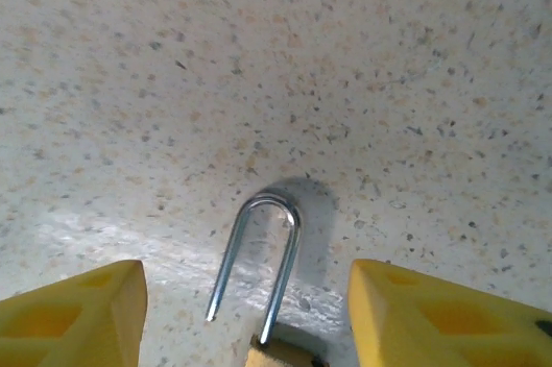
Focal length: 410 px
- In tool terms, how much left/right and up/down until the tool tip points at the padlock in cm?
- right 1.0 cm, then down 6.4 cm
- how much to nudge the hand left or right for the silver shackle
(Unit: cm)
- right 0.6 cm
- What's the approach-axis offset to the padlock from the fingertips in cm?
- 2.5 cm
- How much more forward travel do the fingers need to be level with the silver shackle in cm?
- 5.4 cm
